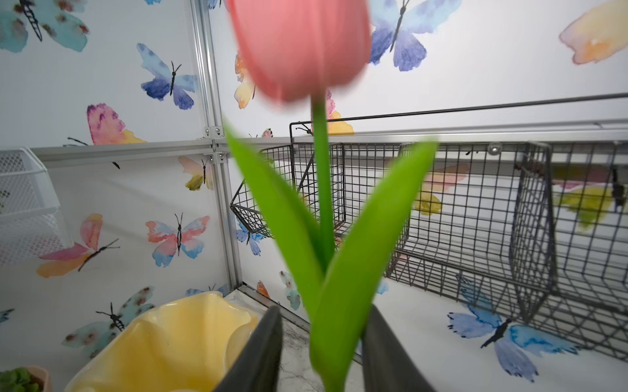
1. If we only count the gripper's forward direction, how far is the flower stem at pixel (319, 112) from the fingertips? No need to be exact. Spell it out.
Two centimetres
2. Need the vertical delta between the gripper's pointing axis and the flower stem at pixel (319, 112) in end-effector coordinates. No need to be exact. Spell it out.
Up eight centimetres
